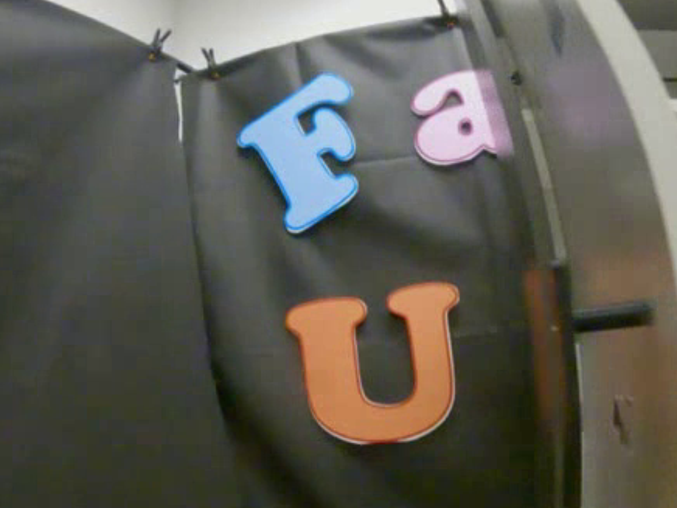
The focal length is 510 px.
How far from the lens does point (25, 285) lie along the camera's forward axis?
624 millimetres

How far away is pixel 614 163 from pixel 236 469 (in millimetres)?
992

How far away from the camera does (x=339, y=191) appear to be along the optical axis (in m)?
0.950

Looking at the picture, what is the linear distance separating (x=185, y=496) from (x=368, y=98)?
3.042 ft

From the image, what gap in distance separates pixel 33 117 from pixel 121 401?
21.87 inches

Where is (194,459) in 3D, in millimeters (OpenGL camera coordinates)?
(-265, -414, -802)

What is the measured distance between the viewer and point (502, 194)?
844 millimetres

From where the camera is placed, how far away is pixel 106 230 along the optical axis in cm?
77.9

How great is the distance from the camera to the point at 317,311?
935mm

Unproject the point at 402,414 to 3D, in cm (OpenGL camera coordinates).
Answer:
(11.8, -32.4, -84.5)

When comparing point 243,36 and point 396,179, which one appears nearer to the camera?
point 396,179

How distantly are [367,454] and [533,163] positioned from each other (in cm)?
71.4

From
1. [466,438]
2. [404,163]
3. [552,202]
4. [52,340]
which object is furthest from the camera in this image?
[404,163]

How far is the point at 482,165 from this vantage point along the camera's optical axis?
0.869m

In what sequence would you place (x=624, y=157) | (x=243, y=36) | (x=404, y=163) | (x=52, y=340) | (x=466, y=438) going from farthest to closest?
(x=243, y=36) → (x=404, y=163) → (x=466, y=438) → (x=52, y=340) → (x=624, y=157)

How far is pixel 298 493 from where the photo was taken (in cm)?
88.0

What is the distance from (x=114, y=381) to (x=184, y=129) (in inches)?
25.07

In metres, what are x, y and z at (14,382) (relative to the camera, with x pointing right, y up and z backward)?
(-0.454, -0.183, -0.565)

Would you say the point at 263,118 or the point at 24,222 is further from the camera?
the point at 263,118

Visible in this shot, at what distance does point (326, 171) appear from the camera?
0.962 metres

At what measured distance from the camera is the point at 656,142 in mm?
122

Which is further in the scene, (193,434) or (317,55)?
(317,55)

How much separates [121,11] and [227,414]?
1411mm
